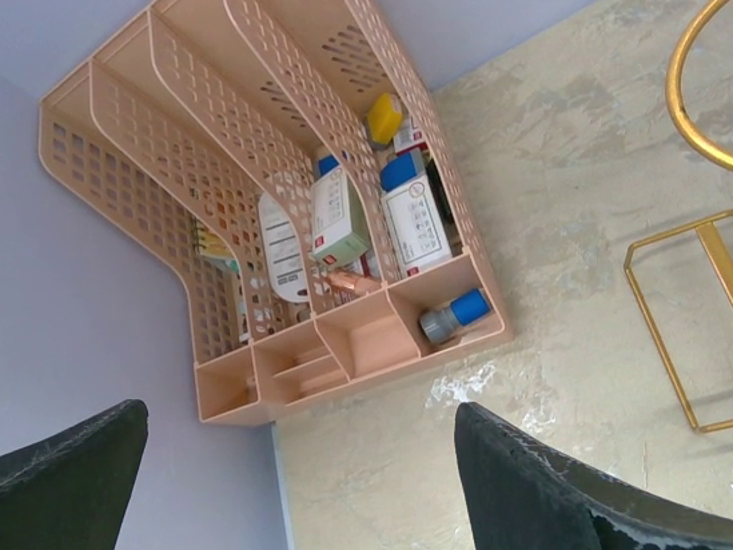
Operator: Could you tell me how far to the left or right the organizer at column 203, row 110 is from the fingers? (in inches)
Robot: 4.1 in to the left
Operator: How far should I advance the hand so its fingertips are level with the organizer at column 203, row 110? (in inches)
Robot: approx. 15.2 in
